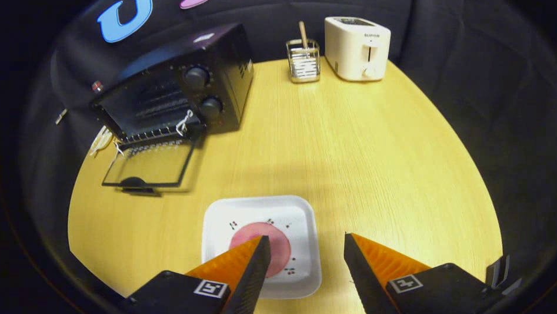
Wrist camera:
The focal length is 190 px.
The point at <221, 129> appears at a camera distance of 35.1 centimeters.
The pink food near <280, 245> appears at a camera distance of 22.2 centimeters.
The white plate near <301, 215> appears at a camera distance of 24.3 centimeters.
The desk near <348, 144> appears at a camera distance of 29.8 centimeters.
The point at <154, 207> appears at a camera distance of 29.5 centimeters.
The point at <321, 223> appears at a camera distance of 23.3 centimeters.
